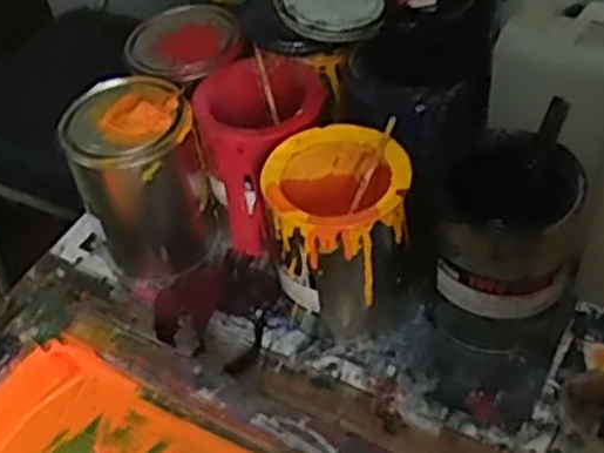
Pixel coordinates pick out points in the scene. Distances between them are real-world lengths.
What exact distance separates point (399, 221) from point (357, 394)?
0.464 ft

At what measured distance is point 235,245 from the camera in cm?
75.5

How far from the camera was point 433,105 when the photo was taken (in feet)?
2.151

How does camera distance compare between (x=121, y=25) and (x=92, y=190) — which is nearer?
(x=92, y=190)

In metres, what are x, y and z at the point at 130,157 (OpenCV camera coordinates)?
(-0.132, -0.053, 0.640)

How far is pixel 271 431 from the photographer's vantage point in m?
0.588

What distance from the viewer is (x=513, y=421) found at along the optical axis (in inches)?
24.25

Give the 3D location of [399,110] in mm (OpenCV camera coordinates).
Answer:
(78, -93, 670)

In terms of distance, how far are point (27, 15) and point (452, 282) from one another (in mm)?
959

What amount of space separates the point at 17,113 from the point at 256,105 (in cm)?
68.4

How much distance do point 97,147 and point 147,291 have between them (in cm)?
14.5

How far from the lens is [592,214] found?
0.611 meters

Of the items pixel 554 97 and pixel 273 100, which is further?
pixel 273 100

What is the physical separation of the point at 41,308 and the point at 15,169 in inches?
17.33

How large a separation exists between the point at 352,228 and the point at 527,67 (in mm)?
173

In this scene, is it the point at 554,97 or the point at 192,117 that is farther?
the point at 192,117

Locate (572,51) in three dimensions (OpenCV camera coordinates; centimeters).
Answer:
(19.4, -12.6, 60.0)

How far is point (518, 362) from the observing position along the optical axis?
0.646 meters

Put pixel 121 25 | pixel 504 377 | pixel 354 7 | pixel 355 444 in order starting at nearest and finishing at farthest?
1. pixel 355 444
2. pixel 504 377
3. pixel 354 7
4. pixel 121 25

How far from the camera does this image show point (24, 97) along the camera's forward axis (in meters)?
1.284

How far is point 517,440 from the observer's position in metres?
0.604

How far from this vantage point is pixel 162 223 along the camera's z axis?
2.355ft

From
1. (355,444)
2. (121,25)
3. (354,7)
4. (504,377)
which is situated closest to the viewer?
(355,444)
